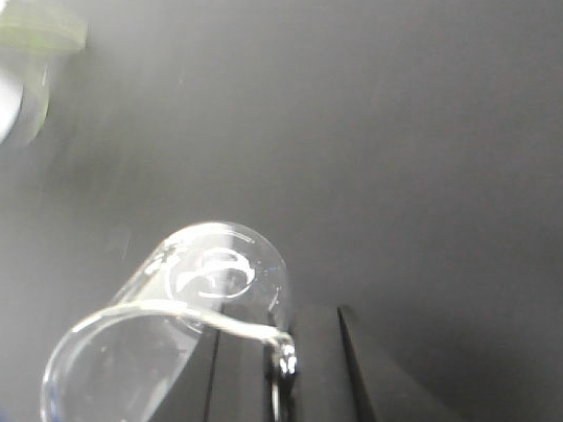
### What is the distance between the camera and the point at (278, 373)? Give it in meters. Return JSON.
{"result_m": 0.097}

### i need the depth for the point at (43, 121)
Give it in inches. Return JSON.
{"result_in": 25.7}

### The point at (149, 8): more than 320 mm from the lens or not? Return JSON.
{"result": true}

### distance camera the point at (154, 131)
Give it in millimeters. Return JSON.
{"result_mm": 528}

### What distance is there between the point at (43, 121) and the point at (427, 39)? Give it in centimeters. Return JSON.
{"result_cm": 48.4}

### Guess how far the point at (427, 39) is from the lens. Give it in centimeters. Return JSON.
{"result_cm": 39.4}

